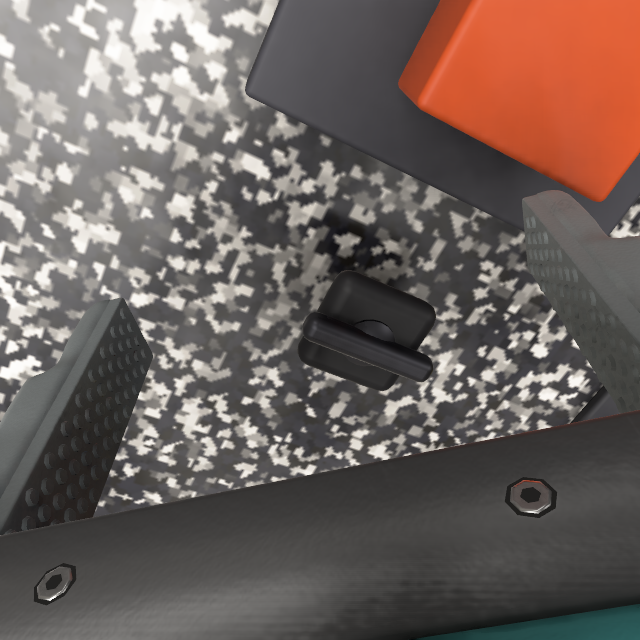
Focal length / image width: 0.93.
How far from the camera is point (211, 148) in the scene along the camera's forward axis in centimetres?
18.1

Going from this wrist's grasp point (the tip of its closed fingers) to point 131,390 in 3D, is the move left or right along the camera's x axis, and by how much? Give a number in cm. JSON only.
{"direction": "left", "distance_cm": 4.7}

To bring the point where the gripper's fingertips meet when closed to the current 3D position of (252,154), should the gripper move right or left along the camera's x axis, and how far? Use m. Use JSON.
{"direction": "left", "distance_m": 0.021}

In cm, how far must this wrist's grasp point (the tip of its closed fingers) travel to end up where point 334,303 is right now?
2.0

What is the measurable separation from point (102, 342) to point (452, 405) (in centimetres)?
14.7

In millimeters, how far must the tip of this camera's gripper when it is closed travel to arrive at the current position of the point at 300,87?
53

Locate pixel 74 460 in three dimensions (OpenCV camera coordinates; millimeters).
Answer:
(-48, 27, 116)

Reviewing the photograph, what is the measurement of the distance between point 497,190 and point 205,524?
143mm

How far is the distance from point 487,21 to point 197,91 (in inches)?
3.33

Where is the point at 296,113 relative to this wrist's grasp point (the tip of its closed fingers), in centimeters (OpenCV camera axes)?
(-0.7, -4.7, 1.0)

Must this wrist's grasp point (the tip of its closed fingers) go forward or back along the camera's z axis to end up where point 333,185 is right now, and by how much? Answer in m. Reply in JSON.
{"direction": "forward", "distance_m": 0.036}

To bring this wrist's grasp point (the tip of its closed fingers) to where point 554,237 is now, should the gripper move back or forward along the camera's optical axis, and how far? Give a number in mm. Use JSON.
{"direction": "back", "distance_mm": 31}

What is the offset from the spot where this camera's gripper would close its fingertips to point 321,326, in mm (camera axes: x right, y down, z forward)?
(0, 11, 14)

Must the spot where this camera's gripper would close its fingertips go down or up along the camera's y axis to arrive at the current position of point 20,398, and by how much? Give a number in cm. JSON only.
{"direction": "down", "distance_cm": 2.6}

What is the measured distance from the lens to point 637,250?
109 millimetres

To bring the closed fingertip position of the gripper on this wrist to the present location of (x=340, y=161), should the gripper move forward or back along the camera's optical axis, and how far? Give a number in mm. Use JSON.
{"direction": "forward", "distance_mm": 33}

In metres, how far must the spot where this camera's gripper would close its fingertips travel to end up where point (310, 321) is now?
0.018

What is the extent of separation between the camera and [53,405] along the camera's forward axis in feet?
0.390

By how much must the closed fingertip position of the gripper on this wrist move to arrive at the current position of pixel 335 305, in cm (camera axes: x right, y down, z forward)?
(0.4, 0.5, 1.9)

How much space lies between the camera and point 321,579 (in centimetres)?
5.6
